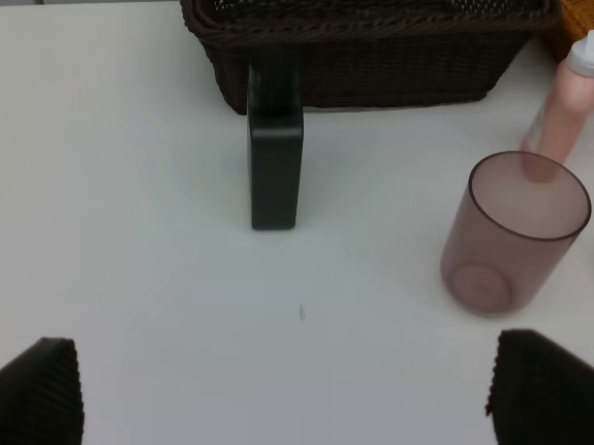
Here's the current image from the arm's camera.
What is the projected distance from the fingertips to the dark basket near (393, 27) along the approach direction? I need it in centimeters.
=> 37.5
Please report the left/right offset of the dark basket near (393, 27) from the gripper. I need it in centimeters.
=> right by 9.0
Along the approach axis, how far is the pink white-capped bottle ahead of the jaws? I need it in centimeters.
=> 34.3
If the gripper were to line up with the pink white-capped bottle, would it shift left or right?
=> right
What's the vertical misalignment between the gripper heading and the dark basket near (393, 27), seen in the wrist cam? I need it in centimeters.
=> up by 1.2
